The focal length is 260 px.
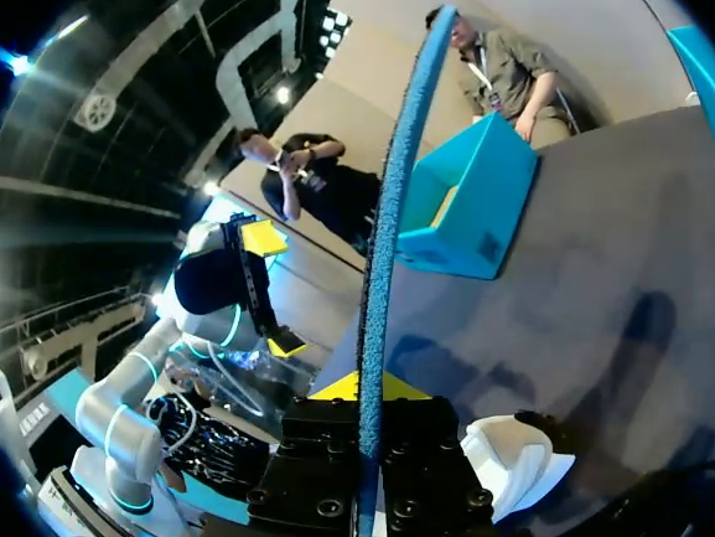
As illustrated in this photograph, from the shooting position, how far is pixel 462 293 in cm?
45.8

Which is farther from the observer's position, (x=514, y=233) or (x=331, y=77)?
(x=331, y=77)

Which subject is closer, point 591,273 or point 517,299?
point 591,273

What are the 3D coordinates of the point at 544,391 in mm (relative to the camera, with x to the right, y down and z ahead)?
(206, 136, 211)

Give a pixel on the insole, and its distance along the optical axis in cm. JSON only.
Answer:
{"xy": [392, 218], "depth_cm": 6.7}

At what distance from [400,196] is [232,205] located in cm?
197.5

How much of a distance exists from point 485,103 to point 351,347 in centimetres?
130.5

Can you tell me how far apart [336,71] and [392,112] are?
69.2 cm

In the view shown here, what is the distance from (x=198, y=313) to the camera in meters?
0.252

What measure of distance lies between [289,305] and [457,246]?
1.700 meters

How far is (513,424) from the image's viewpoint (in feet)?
0.491

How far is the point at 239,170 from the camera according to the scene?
1.810 meters

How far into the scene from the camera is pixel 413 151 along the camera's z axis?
0.066m

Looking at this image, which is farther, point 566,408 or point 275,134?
point 275,134

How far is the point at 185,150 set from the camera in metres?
3.789

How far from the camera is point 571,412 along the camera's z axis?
0.165 metres

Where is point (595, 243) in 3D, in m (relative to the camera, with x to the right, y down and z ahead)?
(0.306, -0.036, 0.232)

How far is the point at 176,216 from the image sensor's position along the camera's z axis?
4473mm
